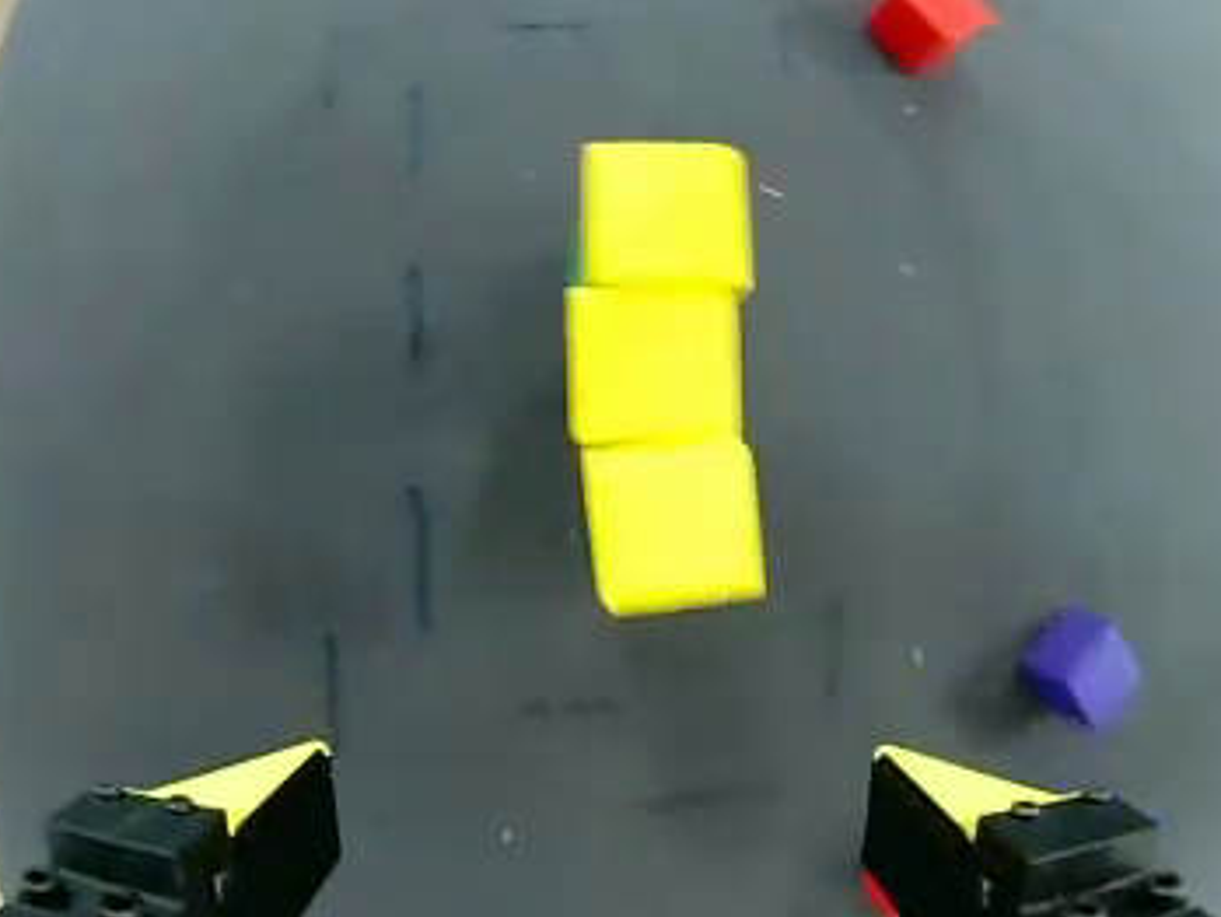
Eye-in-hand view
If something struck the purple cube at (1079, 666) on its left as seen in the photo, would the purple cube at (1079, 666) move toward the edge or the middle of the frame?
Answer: the edge
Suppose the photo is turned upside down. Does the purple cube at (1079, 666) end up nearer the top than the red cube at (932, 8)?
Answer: yes
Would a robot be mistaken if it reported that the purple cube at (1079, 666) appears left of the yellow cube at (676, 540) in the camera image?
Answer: yes
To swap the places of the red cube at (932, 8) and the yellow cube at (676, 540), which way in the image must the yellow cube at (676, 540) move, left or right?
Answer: right
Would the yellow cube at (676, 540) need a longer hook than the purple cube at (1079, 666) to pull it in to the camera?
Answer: no
